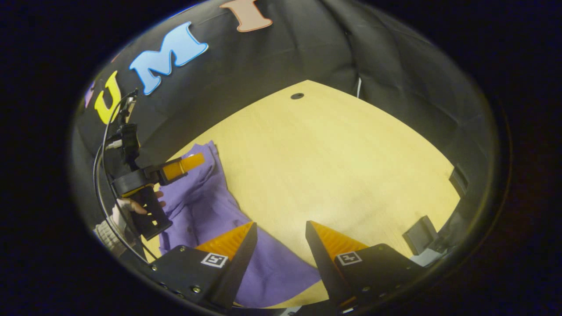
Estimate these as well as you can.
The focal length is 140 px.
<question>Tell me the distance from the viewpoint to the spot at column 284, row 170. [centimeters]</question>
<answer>29.8cm</answer>
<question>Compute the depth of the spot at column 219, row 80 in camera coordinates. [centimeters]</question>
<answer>44.4cm</answer>
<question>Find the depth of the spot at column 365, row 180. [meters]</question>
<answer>0.222m</answer>
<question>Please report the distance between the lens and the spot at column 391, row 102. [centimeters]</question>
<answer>40.0cm</answer>
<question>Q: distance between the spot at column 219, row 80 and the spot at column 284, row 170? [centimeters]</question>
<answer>49.5cm</answer>
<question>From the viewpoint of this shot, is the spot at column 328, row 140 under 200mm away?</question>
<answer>no</answer>
